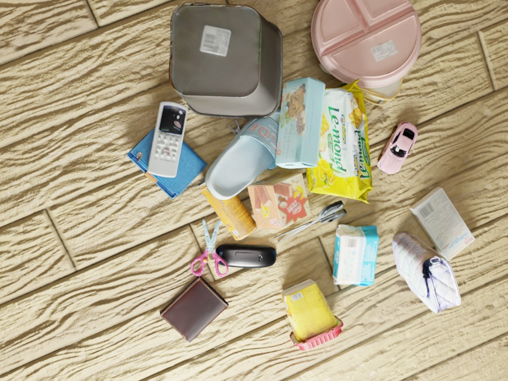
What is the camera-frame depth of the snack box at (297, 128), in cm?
109.6
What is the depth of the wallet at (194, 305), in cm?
121.0
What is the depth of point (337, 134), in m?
1.106
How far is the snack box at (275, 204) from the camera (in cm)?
115.3
